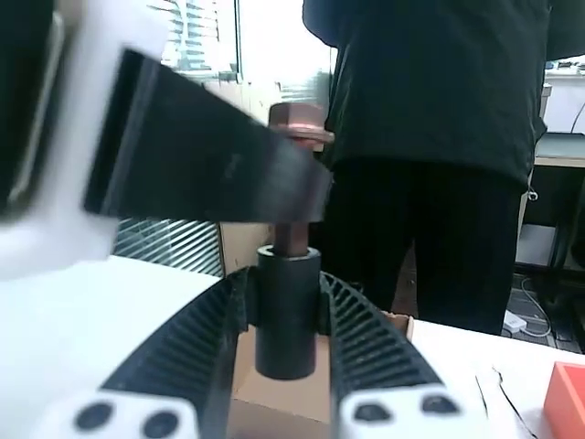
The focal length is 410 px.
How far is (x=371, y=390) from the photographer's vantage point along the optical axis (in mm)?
83

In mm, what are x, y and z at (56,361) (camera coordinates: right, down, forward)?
(-256, 149, 432)

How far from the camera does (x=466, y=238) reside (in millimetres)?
794

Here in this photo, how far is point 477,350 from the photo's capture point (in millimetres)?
443

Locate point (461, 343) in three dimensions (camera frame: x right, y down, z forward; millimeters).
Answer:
(177, 137, 455)

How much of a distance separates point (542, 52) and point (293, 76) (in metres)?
1.015

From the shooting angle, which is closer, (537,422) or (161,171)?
(161,171)

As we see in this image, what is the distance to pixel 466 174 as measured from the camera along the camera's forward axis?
2.441ft

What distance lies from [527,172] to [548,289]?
1147mm

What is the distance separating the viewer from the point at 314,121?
130mm

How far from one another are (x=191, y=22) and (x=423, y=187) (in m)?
0.757

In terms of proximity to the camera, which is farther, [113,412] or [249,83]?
[249,83]

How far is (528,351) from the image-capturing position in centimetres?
43.9

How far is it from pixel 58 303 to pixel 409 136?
59.0cm

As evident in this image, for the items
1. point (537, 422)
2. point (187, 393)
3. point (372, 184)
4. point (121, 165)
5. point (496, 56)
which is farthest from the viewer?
point (372, 184)

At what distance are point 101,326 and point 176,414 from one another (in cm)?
47.8

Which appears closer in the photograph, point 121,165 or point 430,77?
point 121,165

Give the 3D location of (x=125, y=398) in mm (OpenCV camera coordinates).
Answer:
(-32, 33, 76)

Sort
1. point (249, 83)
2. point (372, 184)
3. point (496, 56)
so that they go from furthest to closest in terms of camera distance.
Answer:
point (249, 83), point (372, 184), point (496, 56)

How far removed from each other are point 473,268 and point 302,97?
109.6 centimetres

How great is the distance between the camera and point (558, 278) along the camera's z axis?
1628mm

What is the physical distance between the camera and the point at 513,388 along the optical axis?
0.390 meters

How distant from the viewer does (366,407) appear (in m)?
0.076
